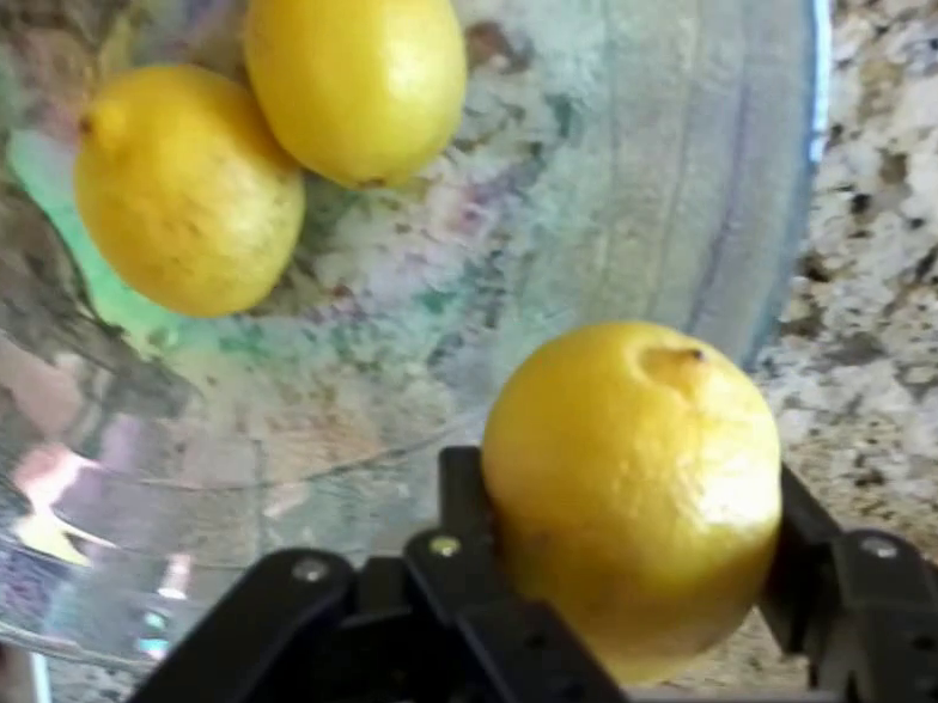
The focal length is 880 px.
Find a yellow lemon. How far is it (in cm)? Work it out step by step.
Pixel: (632, 466)
Edge pixels: (515, 371), (758, 601)
Size in the image = √((758 - 515)² + (601 - 371)²) = 335 px
Actual size ≈ 5.3 cm
Distance from the camera = focal length · actual size / size in the image = 880 · 5.3 / 335 = 13.9 cm
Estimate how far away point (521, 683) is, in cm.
8.9
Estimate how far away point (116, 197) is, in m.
0.225
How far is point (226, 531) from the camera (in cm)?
29.9
